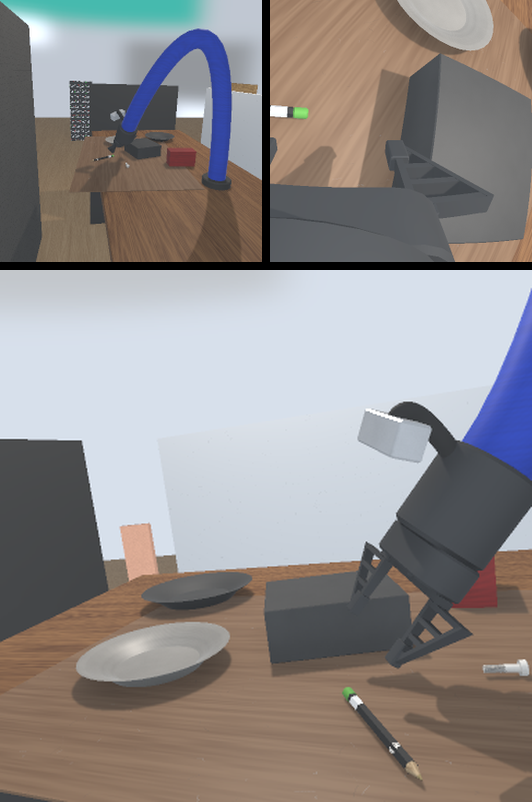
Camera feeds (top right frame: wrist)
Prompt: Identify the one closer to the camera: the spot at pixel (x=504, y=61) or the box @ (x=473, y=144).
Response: the box @ (x=473, y=144)

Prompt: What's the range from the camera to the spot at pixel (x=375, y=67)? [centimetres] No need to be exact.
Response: 19 cm

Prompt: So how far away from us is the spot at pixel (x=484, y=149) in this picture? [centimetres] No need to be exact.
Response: 16 cm

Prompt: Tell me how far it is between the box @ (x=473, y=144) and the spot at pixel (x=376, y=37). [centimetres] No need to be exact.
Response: 12 cm

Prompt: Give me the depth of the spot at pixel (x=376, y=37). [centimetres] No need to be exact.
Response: 20 cm

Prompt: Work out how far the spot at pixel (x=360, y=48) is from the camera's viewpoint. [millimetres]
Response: 188 mm

